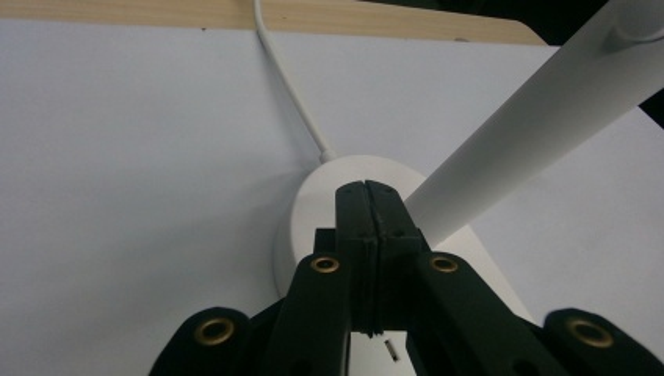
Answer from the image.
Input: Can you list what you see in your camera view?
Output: I can see my black gripper fingers, a white rounded base, a thick white pole, a white cable and a white surface with a wooden edge behind it.
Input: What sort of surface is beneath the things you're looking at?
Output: They are on a plain white surface, with a strip of light wood showing along its far edge.
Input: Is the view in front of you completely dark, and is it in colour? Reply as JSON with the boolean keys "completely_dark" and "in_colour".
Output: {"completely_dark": false, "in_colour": true}
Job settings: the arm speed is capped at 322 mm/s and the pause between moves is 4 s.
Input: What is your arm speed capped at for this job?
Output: My arm speed is capped at 322 mm/s.
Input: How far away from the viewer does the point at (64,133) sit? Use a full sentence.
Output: From the lens, the point at (64,133) is about 16 centimetres away.
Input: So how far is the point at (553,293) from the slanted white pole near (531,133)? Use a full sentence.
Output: The straight-line distance between the point at (553,293) and the slanted white pole near (531,133) is 18 centimetres.
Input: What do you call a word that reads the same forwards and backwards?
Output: A palindrome
